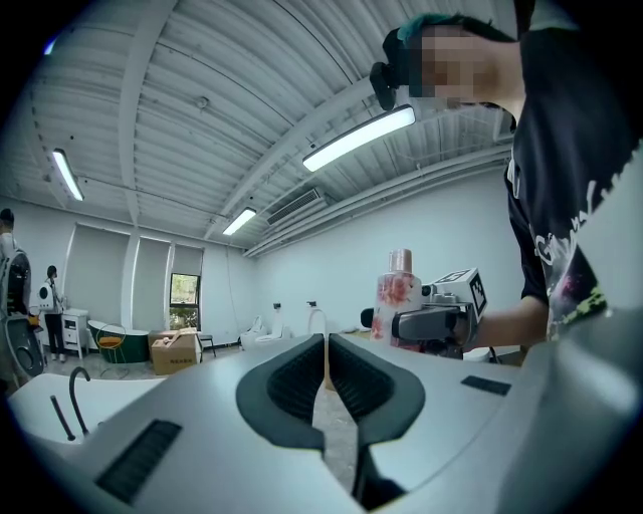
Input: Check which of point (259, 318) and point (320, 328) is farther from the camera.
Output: Farther: point (259, 318)
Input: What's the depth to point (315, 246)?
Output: That's 3.18 m.
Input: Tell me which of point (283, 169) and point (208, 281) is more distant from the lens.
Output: The more distant is point (208, 281).
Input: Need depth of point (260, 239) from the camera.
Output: The camera is 4.22 m from point (260, 239).
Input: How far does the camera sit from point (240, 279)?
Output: That's 4.10 m.
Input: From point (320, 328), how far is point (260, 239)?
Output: I'd say 3.04 m.
